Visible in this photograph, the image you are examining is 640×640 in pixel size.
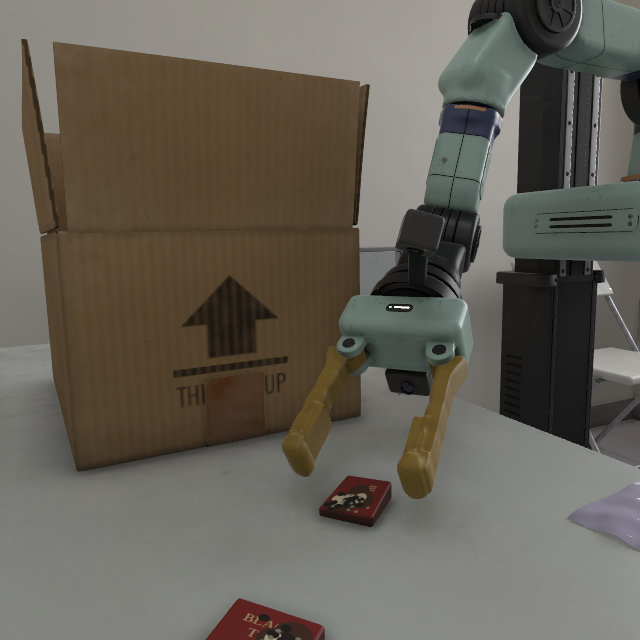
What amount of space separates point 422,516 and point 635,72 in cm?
49.3

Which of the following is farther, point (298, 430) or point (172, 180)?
point (172, 180)

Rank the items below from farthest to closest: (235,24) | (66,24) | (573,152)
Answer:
(235,24), (66,24), (573,152)

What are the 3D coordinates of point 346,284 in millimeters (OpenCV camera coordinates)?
(23, -30, 477)

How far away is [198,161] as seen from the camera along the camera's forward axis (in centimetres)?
40.0

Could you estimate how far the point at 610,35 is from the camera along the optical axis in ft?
1.615

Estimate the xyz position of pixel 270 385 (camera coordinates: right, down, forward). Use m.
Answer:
(-0.040, 0.053, 0.455)

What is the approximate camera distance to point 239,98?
1.322ft

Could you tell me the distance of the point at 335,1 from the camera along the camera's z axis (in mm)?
1831

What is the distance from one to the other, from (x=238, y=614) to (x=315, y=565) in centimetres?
5.9

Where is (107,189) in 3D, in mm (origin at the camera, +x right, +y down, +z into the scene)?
(-144, -88, 376)

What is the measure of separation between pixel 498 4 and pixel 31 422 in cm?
54.3

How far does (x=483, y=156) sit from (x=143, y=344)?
30.3 centimetres

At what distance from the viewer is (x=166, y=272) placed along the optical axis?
40.4cm

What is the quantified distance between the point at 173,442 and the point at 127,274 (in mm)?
131

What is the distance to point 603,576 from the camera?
0.263 metres

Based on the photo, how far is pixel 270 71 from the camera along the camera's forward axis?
409mm

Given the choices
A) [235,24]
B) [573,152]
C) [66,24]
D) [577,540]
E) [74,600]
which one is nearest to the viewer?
[74,600]

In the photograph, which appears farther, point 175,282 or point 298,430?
point 175,282

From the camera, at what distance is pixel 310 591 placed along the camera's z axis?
25.6 cm

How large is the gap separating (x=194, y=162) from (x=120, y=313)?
4.71 inches

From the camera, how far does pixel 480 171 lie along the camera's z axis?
1.476 ft

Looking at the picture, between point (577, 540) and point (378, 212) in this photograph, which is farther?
point (378, 212)
